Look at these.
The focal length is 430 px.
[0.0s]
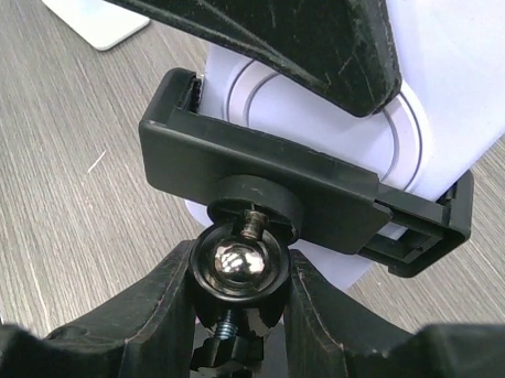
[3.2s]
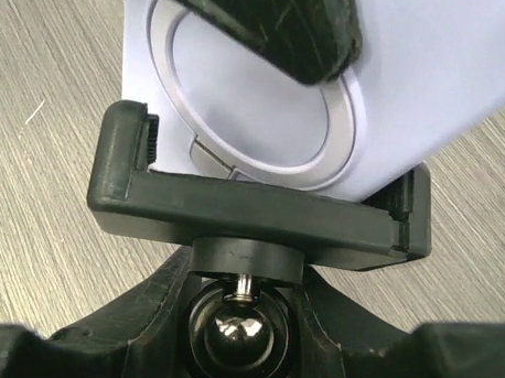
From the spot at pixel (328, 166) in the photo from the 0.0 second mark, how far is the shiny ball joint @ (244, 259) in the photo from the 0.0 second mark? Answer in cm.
3.3

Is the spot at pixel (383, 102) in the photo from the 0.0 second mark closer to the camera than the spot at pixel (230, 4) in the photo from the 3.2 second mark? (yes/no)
no

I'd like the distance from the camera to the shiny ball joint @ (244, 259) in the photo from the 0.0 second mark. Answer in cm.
11.3

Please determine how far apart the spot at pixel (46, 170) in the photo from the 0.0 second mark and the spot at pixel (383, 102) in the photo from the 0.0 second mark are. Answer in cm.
32.2

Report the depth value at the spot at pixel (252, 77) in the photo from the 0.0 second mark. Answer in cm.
11.6

